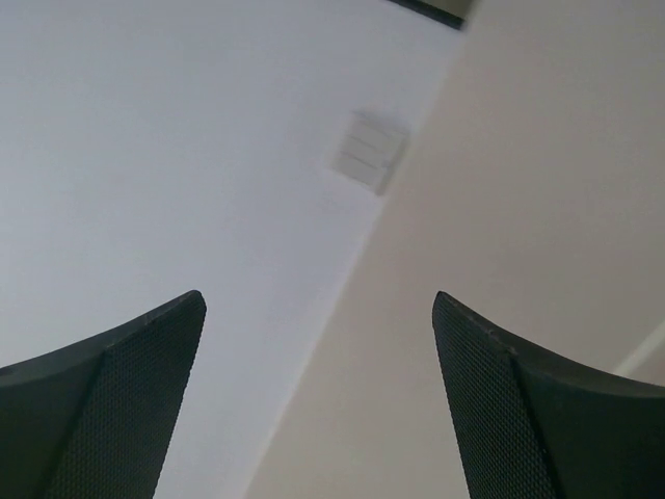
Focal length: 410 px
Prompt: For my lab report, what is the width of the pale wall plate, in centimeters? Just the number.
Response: 8.0

